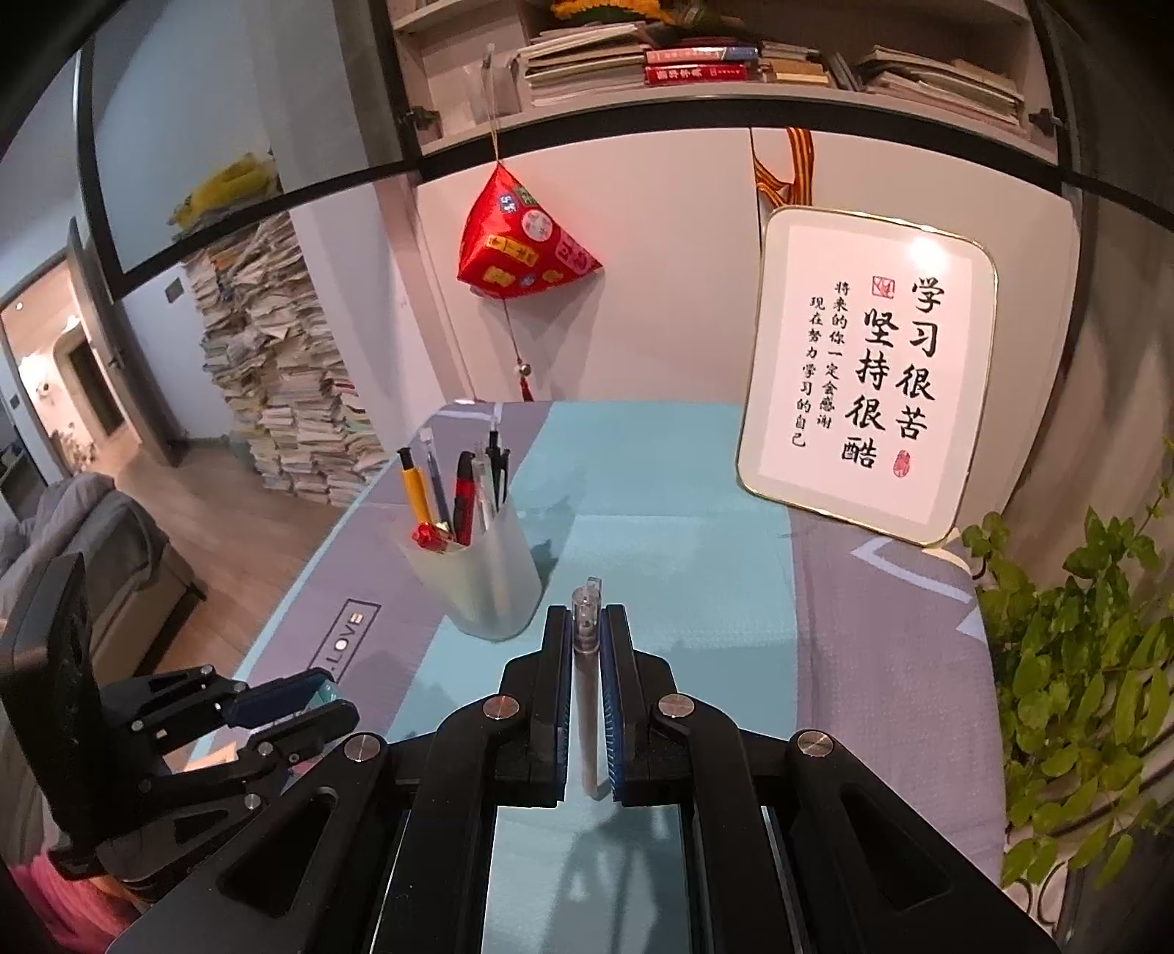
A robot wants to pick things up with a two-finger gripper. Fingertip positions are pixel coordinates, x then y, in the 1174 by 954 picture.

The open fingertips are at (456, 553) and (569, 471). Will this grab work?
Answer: No

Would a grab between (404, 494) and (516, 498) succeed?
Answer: Yes

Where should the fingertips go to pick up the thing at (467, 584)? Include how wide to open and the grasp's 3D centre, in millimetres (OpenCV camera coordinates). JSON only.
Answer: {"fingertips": [[400, 507], [517, 498]], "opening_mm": 81, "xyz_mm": [-78, 1, 269]}

